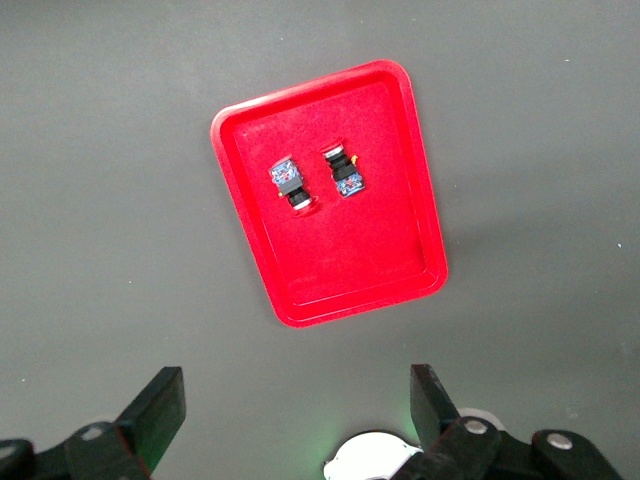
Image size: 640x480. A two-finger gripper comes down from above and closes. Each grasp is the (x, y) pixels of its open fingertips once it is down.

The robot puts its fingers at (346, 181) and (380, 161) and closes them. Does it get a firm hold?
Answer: No

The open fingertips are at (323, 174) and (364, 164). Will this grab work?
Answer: Yes

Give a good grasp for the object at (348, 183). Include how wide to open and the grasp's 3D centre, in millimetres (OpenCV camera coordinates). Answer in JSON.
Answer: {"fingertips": [[324, 180], [359, 159]], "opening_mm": 56, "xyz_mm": [26, -101, 529]}

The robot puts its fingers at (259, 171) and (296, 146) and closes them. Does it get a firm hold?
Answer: No

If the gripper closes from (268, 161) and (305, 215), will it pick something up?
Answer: Yes

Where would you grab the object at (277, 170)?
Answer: [[275, 195], [310, 175]]

